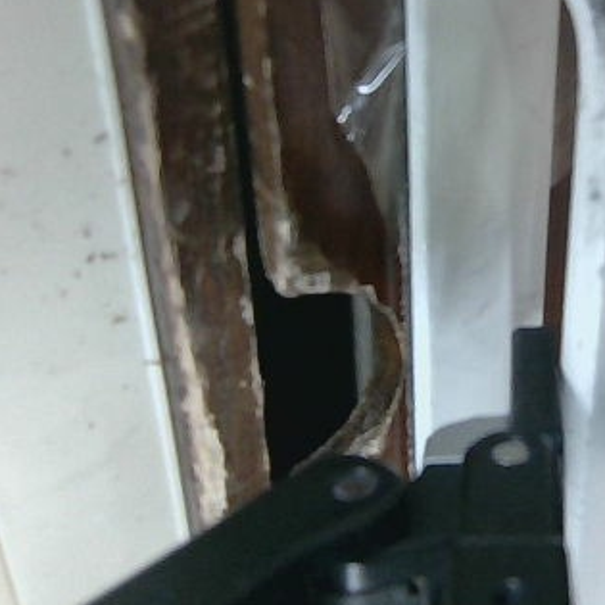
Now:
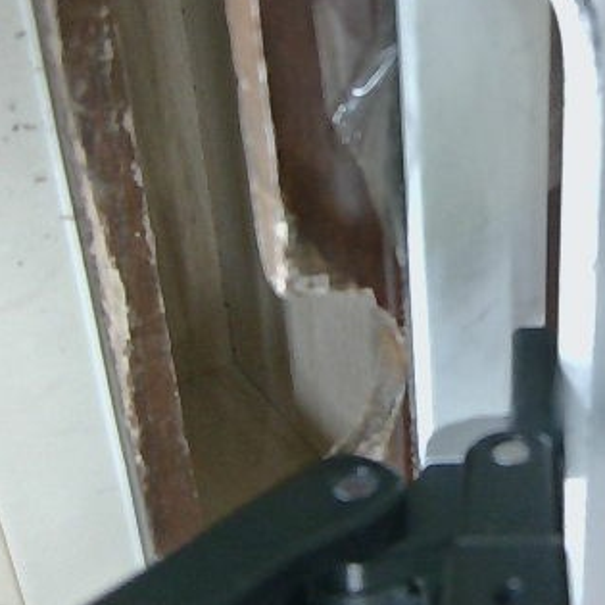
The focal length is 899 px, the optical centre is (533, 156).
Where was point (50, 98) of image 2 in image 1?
[137, 219]
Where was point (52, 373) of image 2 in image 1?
[126, 549]
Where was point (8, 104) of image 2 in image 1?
[82, 230]
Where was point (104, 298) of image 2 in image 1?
[197, 462]
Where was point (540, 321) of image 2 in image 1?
moved
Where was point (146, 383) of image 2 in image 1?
hidden
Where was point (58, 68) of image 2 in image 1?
[153, 185]
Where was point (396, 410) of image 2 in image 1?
moved
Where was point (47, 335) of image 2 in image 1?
[121, 506]
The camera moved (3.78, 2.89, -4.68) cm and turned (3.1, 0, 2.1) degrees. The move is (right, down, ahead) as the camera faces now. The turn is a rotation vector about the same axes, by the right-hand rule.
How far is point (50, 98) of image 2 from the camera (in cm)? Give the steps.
In image 1: (137, 219)
Lens distortion: small
Corrected for the turn = (137, 219) rotated by (-3.1, 0, -2.1) degrees = (138, 283)
Parallax in y = 283 - 98 = 185 px
Pixels from centre = 283 - 156 = 127 px
Depth = (focal length · move down - pixels from centre · move ahead) / parallax = (899 · 2.89 - 127 · (-4.68)) / 185 = (2598.11 - (-594.36)) / 185 = 3192.47 / 185 = 17.3 cm
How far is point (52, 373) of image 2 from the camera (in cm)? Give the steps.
In image 1: (126, 549)
Lens distortion: small
Corrected for the turn = (126, 549) rotated by (-3.1, 0, -2.1) degrees = (131, 624)
Parallax in y = 624 - 373 = 251 px
Pixels from centre = 624 - 156 = 468 px
Depth = (focal length · move down - pixels from centre · move ahead) / parallax = (899 · 2.89 - 468 · (-4.68)) / 251 = (2598.11 - (-2190.24)) / 251 = 4788.35 / 251 = 19.1 cm
